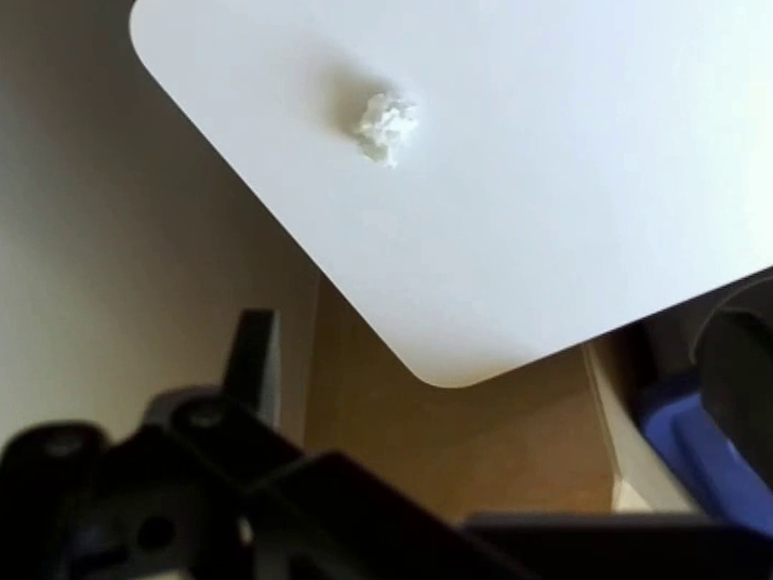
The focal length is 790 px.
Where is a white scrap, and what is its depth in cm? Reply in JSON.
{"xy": [389, 120], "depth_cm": 50.7}
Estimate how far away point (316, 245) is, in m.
0.584
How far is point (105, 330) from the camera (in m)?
0.728
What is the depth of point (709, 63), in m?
0.486
